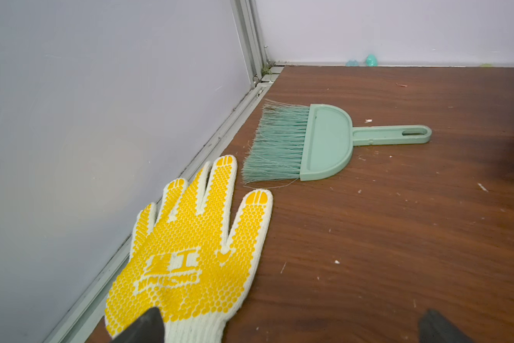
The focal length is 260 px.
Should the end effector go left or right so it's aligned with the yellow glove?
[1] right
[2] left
2

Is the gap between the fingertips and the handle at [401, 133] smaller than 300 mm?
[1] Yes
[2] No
1

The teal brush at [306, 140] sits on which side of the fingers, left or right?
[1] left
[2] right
2

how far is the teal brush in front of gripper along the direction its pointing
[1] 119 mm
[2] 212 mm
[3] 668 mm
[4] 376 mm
2

